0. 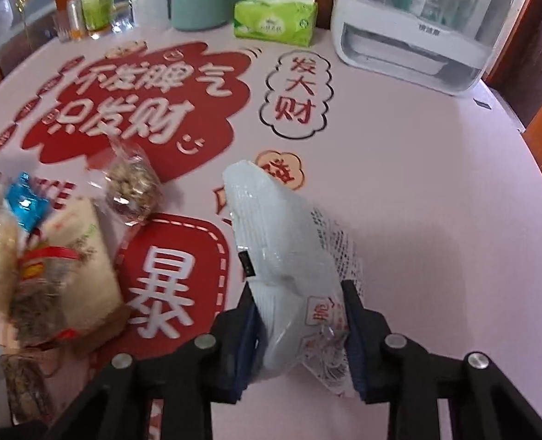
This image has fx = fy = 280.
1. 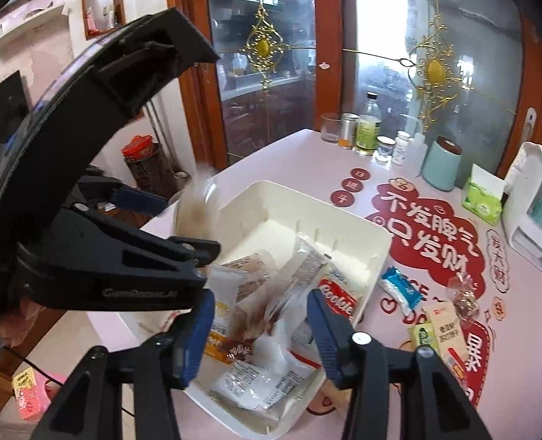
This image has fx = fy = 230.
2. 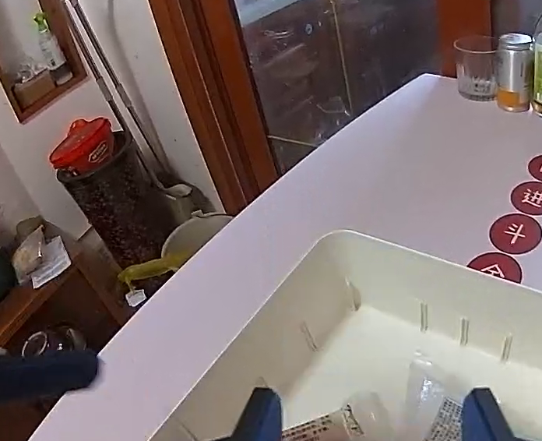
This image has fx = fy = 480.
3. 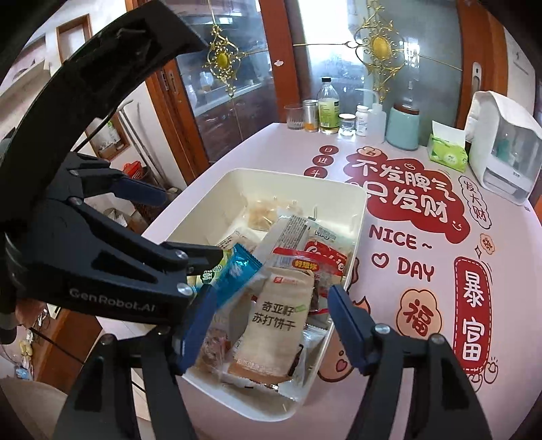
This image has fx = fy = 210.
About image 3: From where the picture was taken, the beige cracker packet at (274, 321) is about nineteen centimetres away.
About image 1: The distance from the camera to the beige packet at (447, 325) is twenty-five centimetres.
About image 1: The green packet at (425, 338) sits twenty-four centimetres from the camera.
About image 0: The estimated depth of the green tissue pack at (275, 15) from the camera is thirty-six centimetres.
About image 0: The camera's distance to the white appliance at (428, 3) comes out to twenty-five centimetres.
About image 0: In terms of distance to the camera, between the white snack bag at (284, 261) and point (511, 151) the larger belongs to point (511, 151).
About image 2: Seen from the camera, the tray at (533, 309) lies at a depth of twenty-nine centimetres.
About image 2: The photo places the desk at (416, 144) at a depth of sixty-one centimetres.
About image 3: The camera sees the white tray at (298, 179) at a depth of thirty-two centimetres.
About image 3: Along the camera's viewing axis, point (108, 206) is one hundred nineteen centimetres out.
